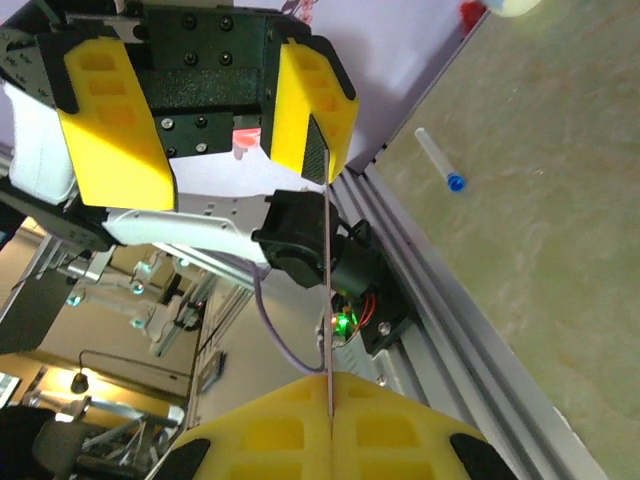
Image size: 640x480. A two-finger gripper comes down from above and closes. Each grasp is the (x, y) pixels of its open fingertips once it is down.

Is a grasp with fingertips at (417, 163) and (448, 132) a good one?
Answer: Yes

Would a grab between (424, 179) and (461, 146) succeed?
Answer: Yes

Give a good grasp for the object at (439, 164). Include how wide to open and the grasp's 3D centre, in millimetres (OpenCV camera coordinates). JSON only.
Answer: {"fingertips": [[431, 168], [449, 147]], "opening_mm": 31, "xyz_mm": [142, -100, 472]}

